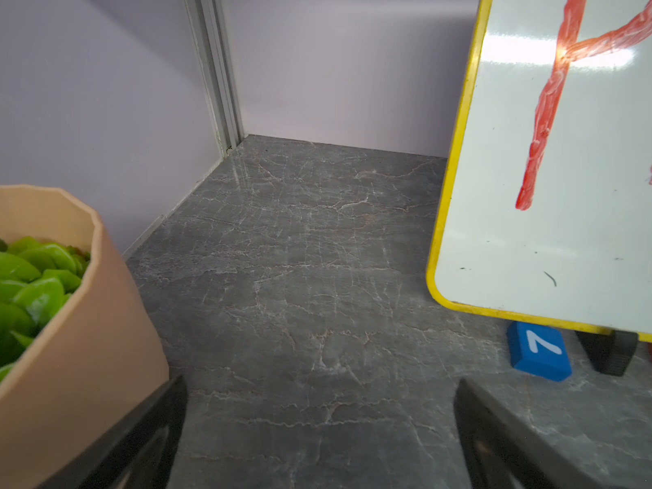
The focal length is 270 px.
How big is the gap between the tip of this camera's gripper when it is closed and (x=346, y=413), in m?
0.099

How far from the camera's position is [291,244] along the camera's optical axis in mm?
278

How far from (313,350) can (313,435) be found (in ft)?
0.166

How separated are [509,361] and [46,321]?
26.5 centimetres

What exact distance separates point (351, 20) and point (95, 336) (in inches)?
15.56

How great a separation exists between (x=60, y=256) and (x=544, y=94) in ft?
0.883

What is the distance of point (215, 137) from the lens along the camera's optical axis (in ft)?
1.390

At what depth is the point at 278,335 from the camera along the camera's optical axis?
0.212 m

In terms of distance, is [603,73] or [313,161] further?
[313,161]

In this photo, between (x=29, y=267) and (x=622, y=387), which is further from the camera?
(x=622, y=387)

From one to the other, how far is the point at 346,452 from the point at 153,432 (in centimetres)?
12.5

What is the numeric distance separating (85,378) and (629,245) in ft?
0.972

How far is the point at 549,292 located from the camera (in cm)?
20.2

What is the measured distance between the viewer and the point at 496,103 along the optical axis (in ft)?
0.568

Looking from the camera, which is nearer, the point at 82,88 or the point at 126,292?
the point at 126,292

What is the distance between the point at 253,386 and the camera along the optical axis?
0.611 feet

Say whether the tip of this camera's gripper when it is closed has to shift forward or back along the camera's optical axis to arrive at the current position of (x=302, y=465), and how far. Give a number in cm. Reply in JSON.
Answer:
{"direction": "forward", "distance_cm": 6.3}

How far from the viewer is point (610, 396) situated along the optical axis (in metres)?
0.192

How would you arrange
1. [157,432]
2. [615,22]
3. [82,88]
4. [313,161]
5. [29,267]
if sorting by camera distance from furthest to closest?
1. [313,161]
2. [82,88]
3. [615,22]
4. [29,267]
5. [157,432]

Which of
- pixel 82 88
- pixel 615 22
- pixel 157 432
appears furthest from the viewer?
pixel 82 88

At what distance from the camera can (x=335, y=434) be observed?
0.170 m

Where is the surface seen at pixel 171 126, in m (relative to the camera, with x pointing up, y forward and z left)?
(0.142, 0.341, 0.199)

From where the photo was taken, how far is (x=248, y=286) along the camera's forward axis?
0.793 ft

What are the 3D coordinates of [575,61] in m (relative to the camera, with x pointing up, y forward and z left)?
(0.098, 0.162, -0.142)

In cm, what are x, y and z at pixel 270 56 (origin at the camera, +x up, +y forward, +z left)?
(24.7, 37.7, 7.9)

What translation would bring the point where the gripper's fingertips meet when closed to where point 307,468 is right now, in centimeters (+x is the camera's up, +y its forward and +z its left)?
(-7.0, 6.2, 0.6)

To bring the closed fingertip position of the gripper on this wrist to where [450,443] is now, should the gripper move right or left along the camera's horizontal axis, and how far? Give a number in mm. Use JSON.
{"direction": "right", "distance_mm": 79}
